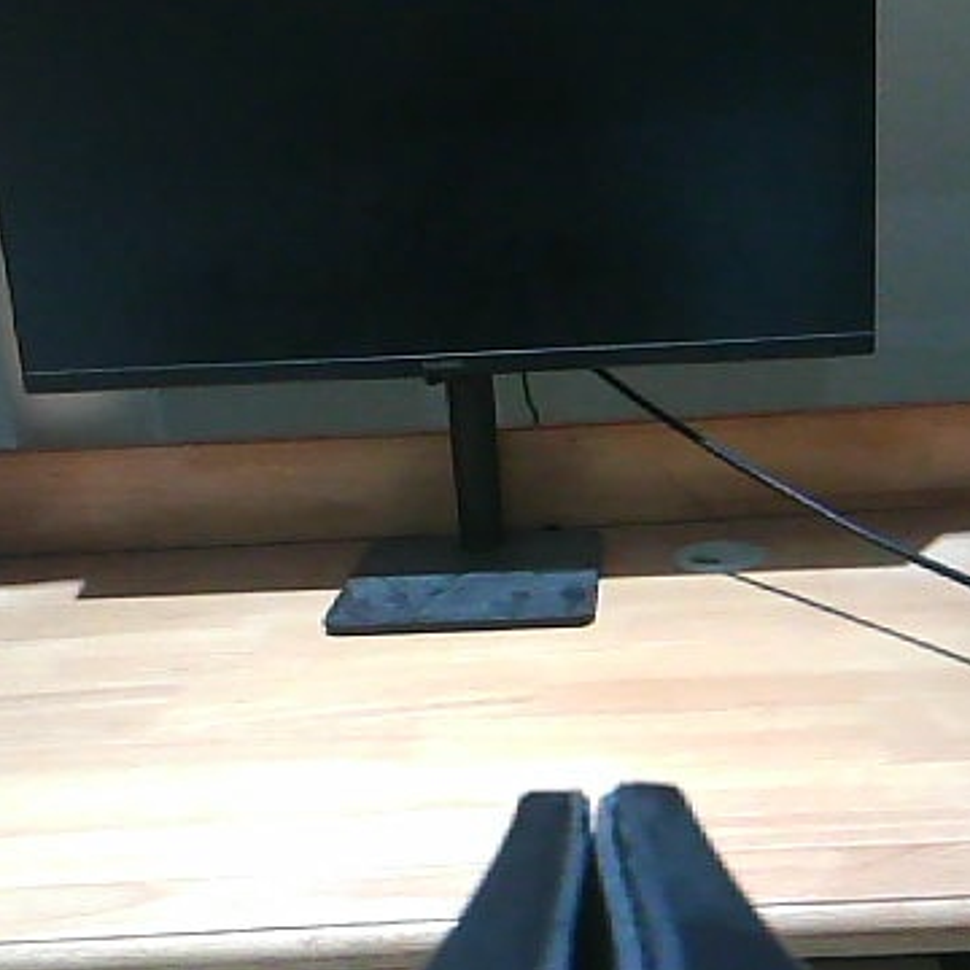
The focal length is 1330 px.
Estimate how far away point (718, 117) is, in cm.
79.2
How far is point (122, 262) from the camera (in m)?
0.81
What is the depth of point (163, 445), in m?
1.02
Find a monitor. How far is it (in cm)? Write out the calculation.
Position in the image: (408, 163)
Opposite edges: (9, 290), (874, 290)
Size in the image = 874 - 9 = 865 px
True size ~ 52.7 cm
Distance from the camera = focal length * true size / size in the image = 1330 * 52.7 / 865 = 81.0 cm
